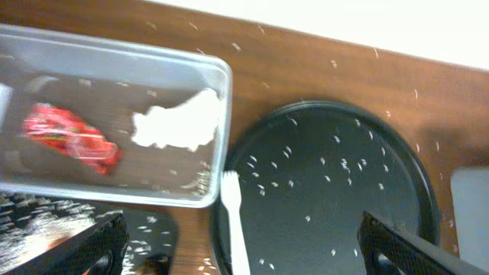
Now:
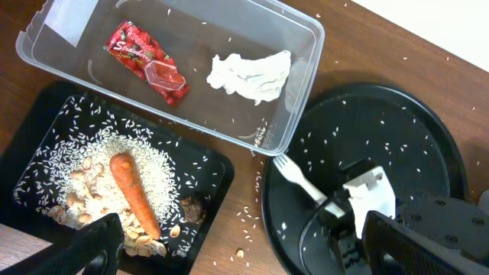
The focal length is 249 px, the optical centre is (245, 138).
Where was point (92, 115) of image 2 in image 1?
[27, 206]
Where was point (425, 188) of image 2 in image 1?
[390, 187]
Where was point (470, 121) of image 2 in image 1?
[417, 108]
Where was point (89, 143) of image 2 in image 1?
[26, 237]
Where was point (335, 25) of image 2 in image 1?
[257, 52]
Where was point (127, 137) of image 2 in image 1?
[67, 218]
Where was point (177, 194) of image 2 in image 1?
[131, 265]
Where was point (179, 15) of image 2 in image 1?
[99, 84]
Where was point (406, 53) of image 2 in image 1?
[334, 59]
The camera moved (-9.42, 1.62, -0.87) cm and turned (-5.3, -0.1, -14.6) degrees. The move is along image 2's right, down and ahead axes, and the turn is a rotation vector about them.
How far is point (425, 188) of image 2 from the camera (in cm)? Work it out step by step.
Match in image 1: (390, 187)
Lens distortion: small
Without the rotation = (390, 187) rotated by (5.3, 0.1, 14.6) degrees = (374, 198)
Disparity in x = 374 - 425 = -51 px
Pixels from centre = 374 - 245 = 129 px
Depth = (focal length * move right - pixels from centre * move ahead) / disparity = (249 * (-9.42) - 129 * (-0.87)) / (-51) = (-2345.58 - (-112.23)) / (-51) = -2233.35 / (-51) = 43.8 cm
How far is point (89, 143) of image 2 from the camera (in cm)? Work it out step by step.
Match in image 1: (26, 237)
Lens distortion: small
Without the rotation = (26, 237) rotated by (5.3, 0.1, 14.6) degrees = (17, 155)
Disparity in x = 17 - 89 = -72 px
Pixels from centre = 17 - 245 = -228 px
Depth = (focal length * move right - pixels from centre * move ahead) / disparity = (249 * (-9.42) - (-228) * (-0.87)) / (-72) = (-2345.58 - 198.36) / (-72) = -2543.94 / (-72) = 35.3 cm
